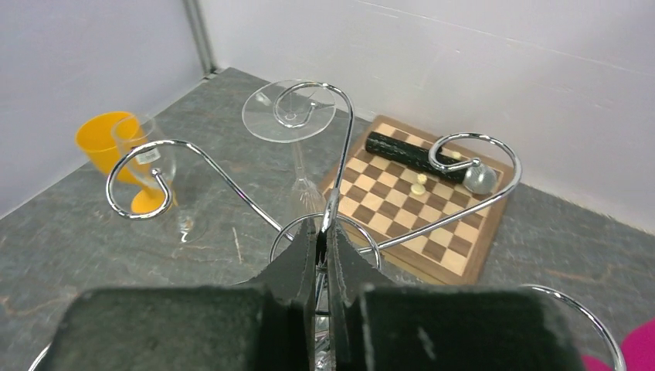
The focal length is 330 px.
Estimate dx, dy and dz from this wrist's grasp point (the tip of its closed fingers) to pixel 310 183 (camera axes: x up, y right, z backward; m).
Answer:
(0.023, -0.027, -0.466)

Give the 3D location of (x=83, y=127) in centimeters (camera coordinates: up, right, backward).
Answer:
(8.4, -34.2, -46.7)

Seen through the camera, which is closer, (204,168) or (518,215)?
(518,215)

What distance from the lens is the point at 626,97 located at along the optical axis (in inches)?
18.76

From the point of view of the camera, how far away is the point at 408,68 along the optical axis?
0.622 meters

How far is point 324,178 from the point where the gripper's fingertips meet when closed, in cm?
46.8

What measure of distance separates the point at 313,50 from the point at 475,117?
35.4 cm

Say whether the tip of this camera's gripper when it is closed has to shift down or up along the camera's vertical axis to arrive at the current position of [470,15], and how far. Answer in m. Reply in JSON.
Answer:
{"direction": "up", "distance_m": 0.281}

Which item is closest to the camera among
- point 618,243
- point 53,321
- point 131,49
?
point 53,321

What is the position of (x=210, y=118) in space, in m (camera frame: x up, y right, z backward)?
(0.151, -0.256, -0.737)

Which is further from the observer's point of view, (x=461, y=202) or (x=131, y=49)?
(x=131, y=49)

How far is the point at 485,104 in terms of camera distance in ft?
1.940

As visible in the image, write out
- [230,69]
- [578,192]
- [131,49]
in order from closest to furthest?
[578,192]
[131,49]
[230,69]

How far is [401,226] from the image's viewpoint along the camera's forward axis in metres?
0.534

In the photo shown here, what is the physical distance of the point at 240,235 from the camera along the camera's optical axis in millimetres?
548

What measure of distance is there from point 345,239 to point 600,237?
63.6 cm

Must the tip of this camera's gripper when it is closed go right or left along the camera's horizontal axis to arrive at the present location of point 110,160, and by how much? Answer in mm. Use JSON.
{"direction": "left", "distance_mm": 296}

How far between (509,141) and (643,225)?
265 mm

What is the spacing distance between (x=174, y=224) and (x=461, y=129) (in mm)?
555

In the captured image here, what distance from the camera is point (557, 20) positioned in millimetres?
460

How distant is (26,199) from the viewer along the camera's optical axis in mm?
627

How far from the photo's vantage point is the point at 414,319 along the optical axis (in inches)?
1.26

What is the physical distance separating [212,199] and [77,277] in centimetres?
22.7

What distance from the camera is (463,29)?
53.0 centimetres

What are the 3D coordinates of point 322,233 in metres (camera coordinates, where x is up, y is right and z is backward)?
(-0.017, -0.001, -0.121)

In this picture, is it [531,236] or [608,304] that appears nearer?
[608,304]

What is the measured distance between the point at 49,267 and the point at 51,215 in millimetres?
109
